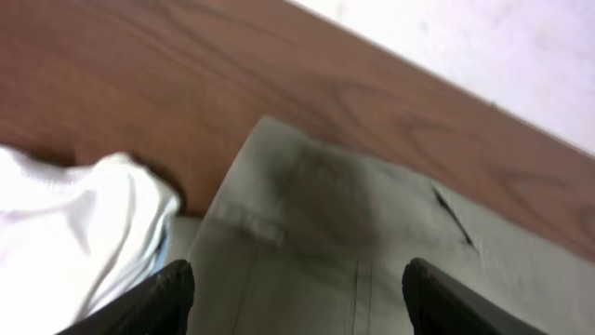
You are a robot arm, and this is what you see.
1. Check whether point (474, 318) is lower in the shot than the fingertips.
yes
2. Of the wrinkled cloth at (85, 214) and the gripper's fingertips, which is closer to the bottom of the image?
the gripper's fingertips
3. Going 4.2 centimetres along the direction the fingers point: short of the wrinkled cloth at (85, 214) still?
yes
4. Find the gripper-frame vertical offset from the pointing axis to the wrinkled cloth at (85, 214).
down: 2.5 centimetres
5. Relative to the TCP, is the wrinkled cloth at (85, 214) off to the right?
no
